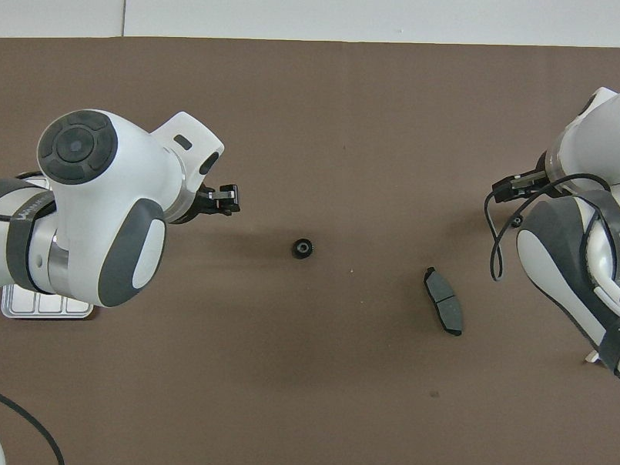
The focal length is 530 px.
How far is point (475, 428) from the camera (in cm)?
84.8
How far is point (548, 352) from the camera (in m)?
0.86
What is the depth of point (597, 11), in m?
0.94
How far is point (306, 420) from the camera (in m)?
0.84
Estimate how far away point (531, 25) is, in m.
0.94
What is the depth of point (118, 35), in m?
0.93
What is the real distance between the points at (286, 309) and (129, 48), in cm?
53.5
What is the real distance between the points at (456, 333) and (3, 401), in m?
0.72
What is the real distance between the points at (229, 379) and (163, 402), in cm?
11.0
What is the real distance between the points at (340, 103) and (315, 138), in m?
0.08
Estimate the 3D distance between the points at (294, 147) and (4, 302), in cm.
53.3
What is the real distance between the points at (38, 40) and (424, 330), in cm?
84.1
